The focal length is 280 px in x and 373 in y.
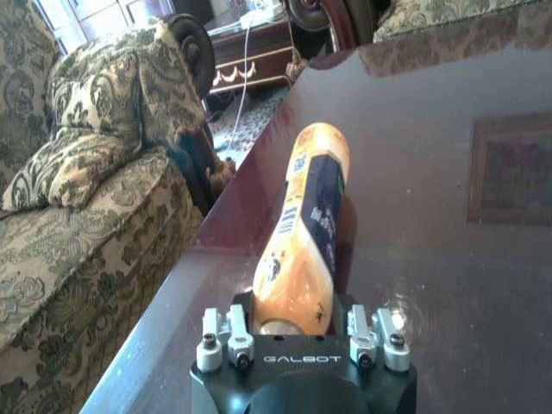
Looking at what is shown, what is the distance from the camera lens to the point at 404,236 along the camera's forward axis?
10.65 inches

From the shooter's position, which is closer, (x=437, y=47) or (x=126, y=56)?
(x=437, y=47)

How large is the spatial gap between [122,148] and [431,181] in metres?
0.783

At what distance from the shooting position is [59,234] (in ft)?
2.060

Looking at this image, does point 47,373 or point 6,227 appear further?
point 6,227

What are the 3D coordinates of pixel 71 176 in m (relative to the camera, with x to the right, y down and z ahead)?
(-0.516, -0.062, 0.686)

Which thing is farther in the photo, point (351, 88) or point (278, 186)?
point (351, 88)

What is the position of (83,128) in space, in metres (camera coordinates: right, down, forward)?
(-0.583, -0.182, 0.824)

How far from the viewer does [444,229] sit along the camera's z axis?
262mm

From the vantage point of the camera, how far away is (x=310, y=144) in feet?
0.882

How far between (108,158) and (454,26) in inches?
34.02

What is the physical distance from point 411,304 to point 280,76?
1.228m

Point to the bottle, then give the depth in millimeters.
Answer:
(306,236), 197 millimeters

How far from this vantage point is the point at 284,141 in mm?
475

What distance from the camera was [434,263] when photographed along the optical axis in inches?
9.55

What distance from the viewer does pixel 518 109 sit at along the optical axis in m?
0.343

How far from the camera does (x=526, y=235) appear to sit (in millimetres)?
233

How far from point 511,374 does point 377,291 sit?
94 mm
